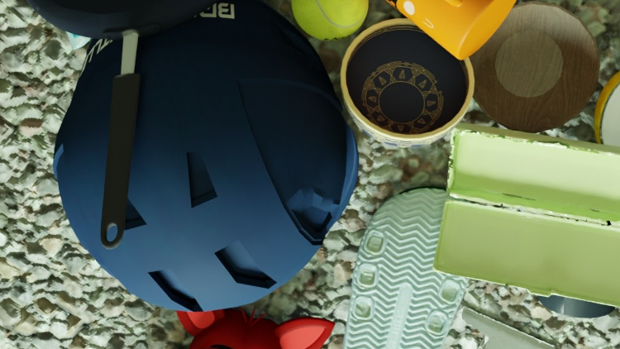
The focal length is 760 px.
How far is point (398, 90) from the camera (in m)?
0.628
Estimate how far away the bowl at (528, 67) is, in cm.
67.7
